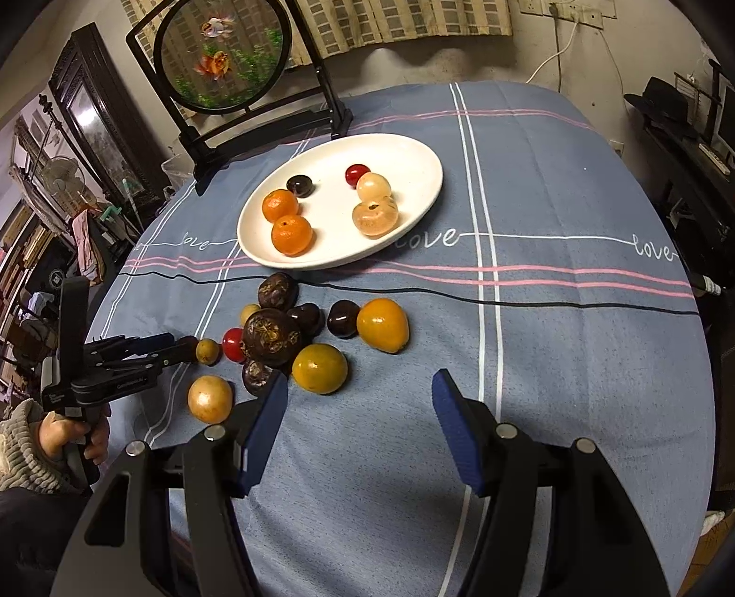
(1) Checking: how far is pixel (591, 238) from my camera right now?
Options: 20.7 cm | 12.8 cm
Solution: 20.7 cm
(2) What's the depth to pixel (370, 332)?
Options: 5.4 cm | 10.7 cm | 41.8 cm | 21.1 cm
Solution: 21.1 cm
(3) Which is nearer in depth, pixel (240, 69) or pixel (567, 159)?
Options: pixel (567, 159) | pixel (240, 69)
Solution: pixel (567, 159)
(4) Which lies at a shorter distance from the camera: pixel (394, 378) or pixel (411, 539)?
Options: pixel (411, 539) | pixel (394, 378)
Solution: pixel (411, 539)
(5) Say how far pixel (437, 169) is from pixel (591, 238).
Options: 18.0 cm | 9.0 cm | 4.5 cm
Solution: 18.0 cm
(6) Estimate the distance from the camera to pixel (437, 169).
Options: 29.2 cm | 46.3 cm | 18.4 cm
Solution: 29.2 cm
